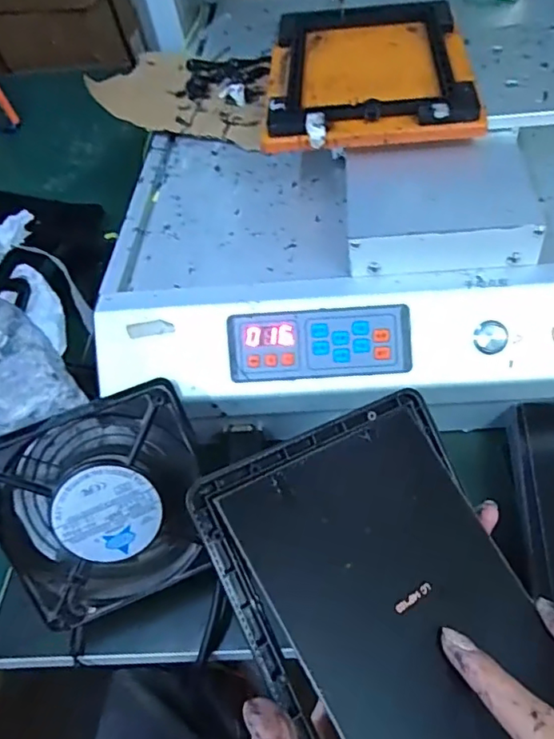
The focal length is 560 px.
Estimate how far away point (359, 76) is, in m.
0.41
